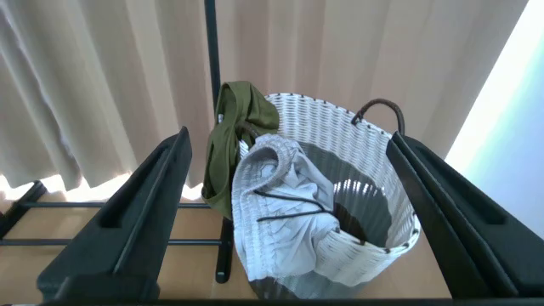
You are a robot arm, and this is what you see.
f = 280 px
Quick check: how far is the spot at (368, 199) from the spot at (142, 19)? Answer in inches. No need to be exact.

30 in

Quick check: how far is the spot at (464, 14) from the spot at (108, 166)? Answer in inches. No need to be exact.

49 in

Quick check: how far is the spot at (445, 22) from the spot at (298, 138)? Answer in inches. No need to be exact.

22 in

